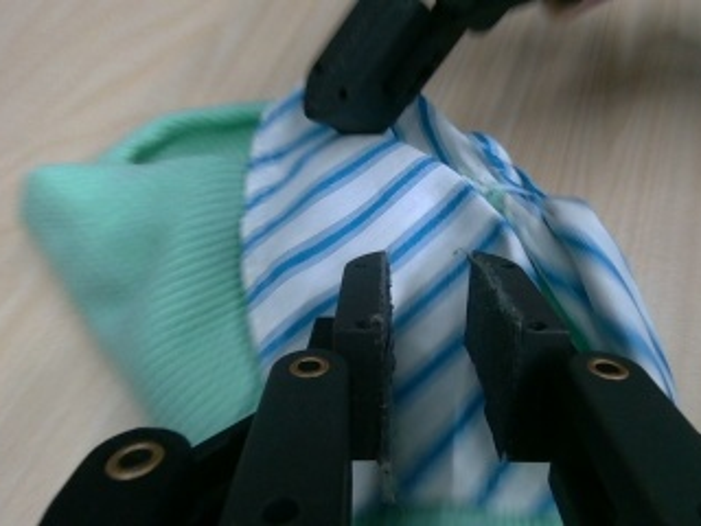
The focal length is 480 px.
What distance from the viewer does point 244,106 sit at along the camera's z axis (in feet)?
0.557

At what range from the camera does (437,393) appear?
92 mm

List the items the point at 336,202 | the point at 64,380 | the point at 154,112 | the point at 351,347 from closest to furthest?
the point at 351,347
the point at 336,202
the point at 64,380
the point at 154,112

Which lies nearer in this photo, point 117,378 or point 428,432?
point 428,432

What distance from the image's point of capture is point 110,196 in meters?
0.142

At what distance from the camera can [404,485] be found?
0.285 feet

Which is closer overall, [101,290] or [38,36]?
[101,290]

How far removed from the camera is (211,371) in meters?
0.111

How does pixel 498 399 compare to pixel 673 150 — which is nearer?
pixel 498 399

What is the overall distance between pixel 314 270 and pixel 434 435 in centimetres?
4.2

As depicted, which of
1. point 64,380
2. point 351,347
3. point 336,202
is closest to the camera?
point 351,347

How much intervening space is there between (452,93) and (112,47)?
0.136 metres

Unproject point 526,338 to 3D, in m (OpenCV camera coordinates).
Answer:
(0.027, 0.011, 0.069)

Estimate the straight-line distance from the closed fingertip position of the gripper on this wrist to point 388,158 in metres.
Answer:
0.034

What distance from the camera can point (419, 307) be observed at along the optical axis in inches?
3.92

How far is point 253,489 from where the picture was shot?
4.9 centimetres

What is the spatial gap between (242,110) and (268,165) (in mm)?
53

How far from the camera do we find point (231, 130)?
169mm

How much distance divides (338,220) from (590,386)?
2.53 inches

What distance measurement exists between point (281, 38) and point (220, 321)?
0.138 m

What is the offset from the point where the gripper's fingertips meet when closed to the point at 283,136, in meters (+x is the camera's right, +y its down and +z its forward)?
(-0.036, -0.041, 0.017)

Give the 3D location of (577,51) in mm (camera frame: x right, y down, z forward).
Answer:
(106, -98, 212)

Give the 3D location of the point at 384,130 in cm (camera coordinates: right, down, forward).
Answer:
(0.9, -3.3, 11.8)

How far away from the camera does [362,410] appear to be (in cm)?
7.3

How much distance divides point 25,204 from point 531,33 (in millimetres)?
214

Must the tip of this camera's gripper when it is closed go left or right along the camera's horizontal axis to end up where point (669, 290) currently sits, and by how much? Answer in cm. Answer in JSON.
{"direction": "right", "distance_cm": 9.4}

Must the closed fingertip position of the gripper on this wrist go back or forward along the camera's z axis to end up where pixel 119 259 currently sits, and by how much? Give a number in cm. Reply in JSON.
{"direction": "forward", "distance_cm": 2.4}
